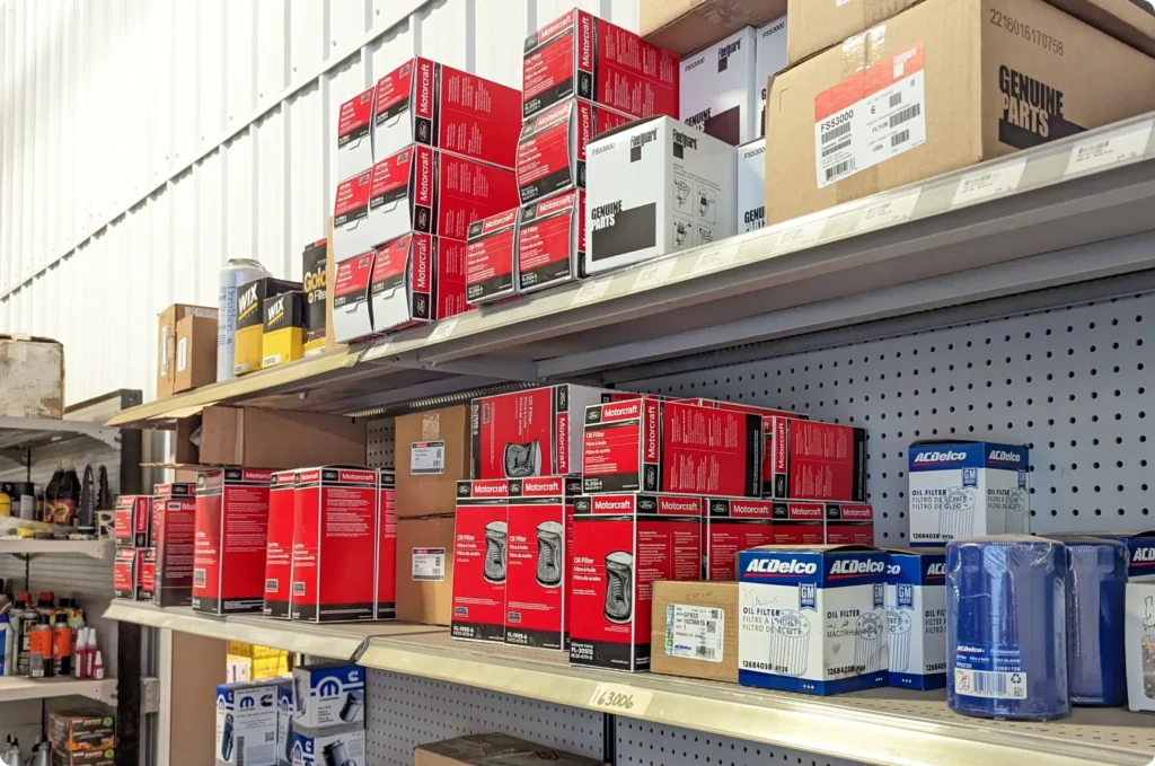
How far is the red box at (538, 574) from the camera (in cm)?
167.6
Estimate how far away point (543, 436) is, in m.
1.782
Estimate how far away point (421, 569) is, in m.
2.172
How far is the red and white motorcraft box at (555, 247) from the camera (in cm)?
160.4
